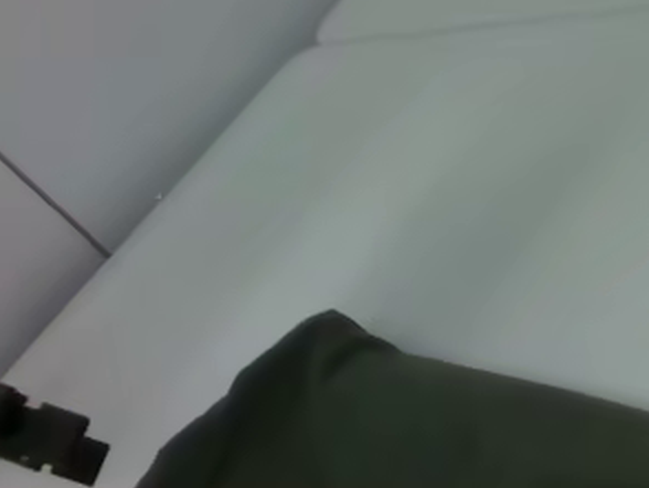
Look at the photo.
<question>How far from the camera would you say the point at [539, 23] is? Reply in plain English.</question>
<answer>Seen from the camera, the point at [539, 23] lies at a depth of 71.1 centimeters.</answer>
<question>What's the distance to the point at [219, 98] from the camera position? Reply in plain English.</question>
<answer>The distance from the camera to the point at [219, 98] is 95.6 centimeters.</answer>
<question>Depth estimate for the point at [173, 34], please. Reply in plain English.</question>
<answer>The estimated depth of the point at [173, 34] from the camera is 93.2 centimeters.</answer>
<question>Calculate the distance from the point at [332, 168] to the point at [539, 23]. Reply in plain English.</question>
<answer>The point at [332, 168] and the point at [539, 23] sit about 14.4 centimeters from each other.</answer>
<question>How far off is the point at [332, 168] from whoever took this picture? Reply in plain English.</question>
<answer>The depth of the point at [332, 168] is 76.0 centimeters.</answer>
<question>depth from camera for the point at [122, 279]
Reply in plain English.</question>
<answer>The distance between the lens and the point at [122, 279] is 86.6 centimeters.</answer>
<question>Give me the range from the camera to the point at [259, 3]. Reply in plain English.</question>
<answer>Looking through the camera, the point at [259, 3] is about 96.1 centimeters away.</answer>
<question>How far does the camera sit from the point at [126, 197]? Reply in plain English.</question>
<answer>The camera's distance to the point at [126, 197] comes out to 93.2 centimeters.</answer>
